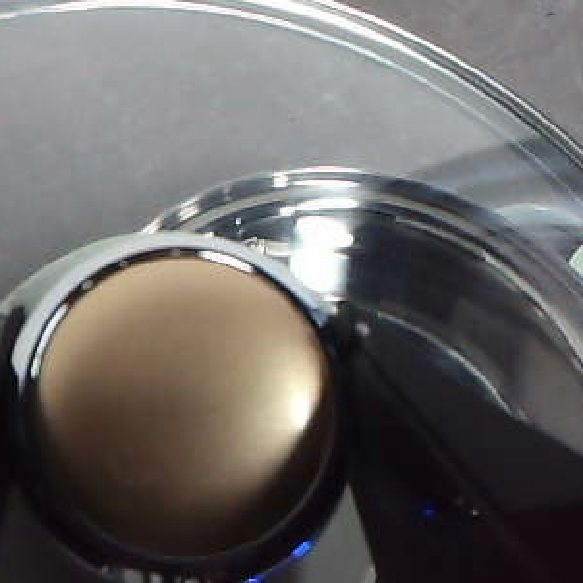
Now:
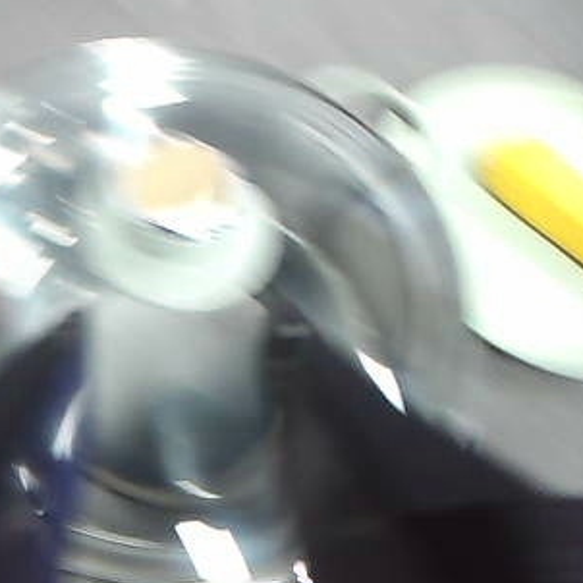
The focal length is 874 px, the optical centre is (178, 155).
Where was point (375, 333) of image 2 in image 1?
hidden
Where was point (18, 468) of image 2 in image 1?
on the gripper
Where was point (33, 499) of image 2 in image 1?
on the gripper
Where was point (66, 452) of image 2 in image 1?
on the gripper
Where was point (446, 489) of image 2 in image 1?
on the gripper
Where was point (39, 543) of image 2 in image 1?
on the gripper
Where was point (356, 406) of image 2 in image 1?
on the gripper
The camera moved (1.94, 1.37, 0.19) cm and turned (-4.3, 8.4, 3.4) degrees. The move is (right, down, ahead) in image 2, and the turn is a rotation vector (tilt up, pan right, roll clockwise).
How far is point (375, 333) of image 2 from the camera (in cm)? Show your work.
In image 1: hidden, so can't triangulate
Depth ≈ 36.9 cm
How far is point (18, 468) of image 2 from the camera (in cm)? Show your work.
In image 1: it moves with the camera, so can't triangulate
Depth ≈ 8.9 cm
